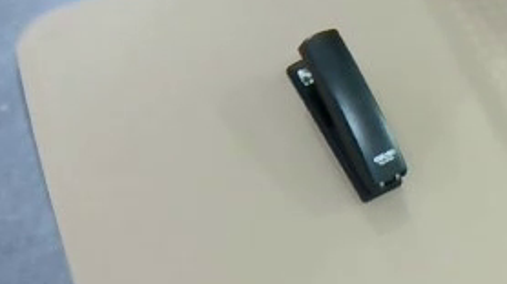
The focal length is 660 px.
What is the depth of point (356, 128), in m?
0.435
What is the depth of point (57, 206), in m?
0.428
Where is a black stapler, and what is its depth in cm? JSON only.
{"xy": [329, 82], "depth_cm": 43.7}
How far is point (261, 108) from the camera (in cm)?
47.7
